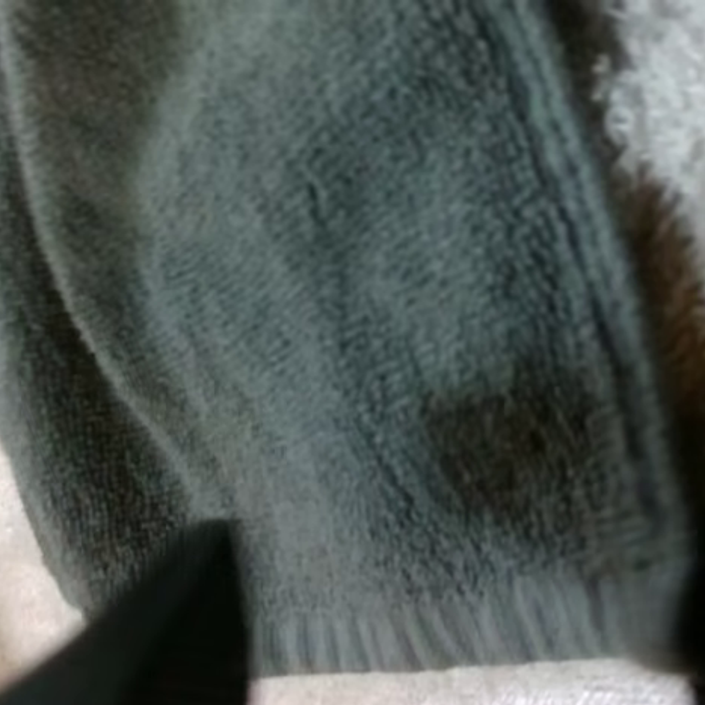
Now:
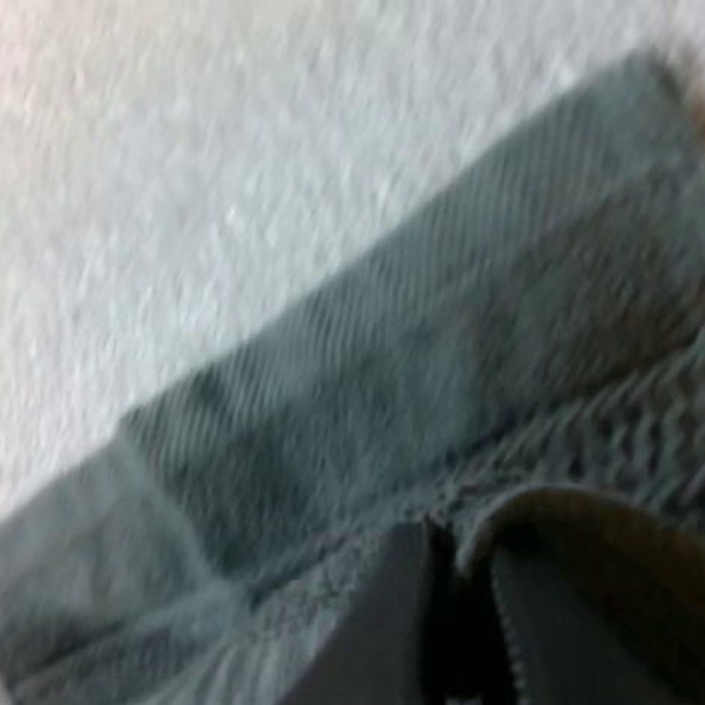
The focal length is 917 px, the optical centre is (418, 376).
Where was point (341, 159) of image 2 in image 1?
out of view
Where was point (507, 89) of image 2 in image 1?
out of view
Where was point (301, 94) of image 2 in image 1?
out of view
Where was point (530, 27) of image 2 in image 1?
out of view
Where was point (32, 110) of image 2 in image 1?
out of view
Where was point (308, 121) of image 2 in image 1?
out of view
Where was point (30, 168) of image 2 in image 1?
out of view
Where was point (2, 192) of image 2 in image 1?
out of view
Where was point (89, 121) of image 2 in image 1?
out of view
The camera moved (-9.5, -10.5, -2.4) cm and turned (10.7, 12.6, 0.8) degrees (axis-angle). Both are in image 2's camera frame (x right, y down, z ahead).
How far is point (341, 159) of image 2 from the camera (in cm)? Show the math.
Match in image 1: out of view, so can't triangulate
Depth: about 20.5 cm
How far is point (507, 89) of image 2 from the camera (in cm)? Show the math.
Match in image 1: out of view, so can't triangulate
Depth: about 17.9 cm
